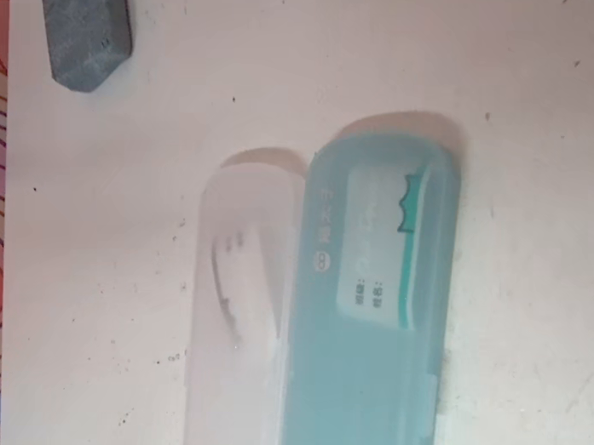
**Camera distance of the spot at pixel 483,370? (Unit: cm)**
23.6 centimetres.

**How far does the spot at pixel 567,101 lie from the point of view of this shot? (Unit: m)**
0.229 metres.

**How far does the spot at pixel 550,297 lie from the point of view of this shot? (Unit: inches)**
8.8 inches.

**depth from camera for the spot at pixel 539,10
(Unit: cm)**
24.2 centimetres.

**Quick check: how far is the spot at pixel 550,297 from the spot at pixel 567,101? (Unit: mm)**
71 millimetres.

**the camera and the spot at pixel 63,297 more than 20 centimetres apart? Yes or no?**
Yes.

